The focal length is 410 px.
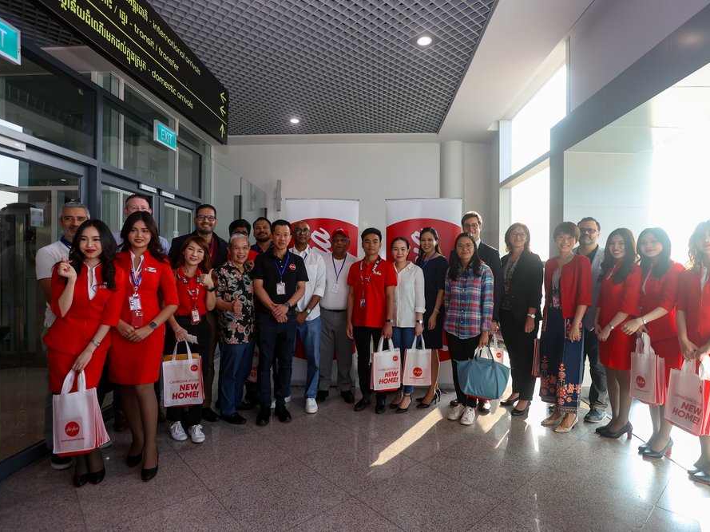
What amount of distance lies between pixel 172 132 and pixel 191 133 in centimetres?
236

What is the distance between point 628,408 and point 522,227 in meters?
1.59

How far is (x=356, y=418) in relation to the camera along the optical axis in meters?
3.35

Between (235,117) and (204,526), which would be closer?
(204,526)

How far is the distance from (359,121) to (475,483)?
5.43m

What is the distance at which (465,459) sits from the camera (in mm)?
2652

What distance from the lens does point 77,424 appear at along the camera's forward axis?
7.11ft

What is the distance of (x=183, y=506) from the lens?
2129 mm

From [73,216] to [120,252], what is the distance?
1.35ft

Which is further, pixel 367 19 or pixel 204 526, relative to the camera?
pixel 367 19

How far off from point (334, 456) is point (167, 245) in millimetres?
1997

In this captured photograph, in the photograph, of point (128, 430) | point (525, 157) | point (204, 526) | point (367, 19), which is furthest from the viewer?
point (525, 157)

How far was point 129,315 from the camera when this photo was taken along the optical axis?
7.72 feet

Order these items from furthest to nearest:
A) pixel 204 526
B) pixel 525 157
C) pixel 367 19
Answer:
pixel 525 157 > pixel 367 19 > pixel 204 526

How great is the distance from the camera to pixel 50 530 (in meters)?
1.94

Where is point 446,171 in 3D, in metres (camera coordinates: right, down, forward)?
(1.65, -1.71, 7.29)

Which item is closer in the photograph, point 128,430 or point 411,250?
point 128,430

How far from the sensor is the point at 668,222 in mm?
4083

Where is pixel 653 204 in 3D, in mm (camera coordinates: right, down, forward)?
(3060, -630, 4116)

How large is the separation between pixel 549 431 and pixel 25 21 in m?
5.63

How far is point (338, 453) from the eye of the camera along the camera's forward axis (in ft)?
8.91

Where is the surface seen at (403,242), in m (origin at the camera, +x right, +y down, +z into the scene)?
(0.43, -0.21, 3.60)

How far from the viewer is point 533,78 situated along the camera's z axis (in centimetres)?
515
